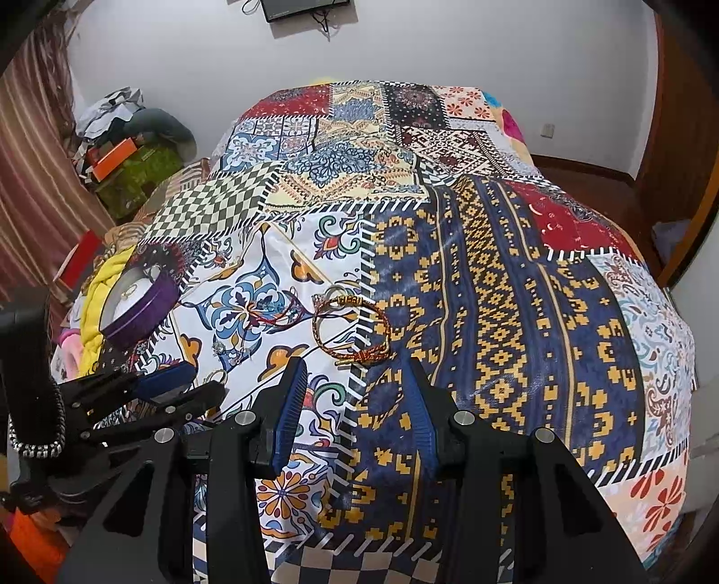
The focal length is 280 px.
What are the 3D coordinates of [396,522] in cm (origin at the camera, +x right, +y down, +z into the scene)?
(2.3, 11.1, 10.3)

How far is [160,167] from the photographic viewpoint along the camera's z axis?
1.234m

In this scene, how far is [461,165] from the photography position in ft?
1.506

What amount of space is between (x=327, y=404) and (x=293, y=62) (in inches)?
60.48

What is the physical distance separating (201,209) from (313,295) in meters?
0.240

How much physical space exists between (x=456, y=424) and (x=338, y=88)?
0.834 meters

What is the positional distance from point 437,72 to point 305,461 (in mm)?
1573

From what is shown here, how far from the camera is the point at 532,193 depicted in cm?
20.9

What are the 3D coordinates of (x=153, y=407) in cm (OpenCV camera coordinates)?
(-16.3, 9.1, 17.5)

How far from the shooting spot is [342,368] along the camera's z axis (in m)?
0.186

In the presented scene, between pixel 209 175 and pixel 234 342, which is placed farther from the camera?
pixel 209 175

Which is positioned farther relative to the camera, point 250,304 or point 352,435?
point 250,304

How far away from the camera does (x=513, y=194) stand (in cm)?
20.6

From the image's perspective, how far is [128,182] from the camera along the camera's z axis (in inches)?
42.08

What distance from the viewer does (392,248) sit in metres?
0.231

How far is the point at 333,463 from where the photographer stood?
0.146 metres

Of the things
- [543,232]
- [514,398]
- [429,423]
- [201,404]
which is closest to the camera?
[429,423]
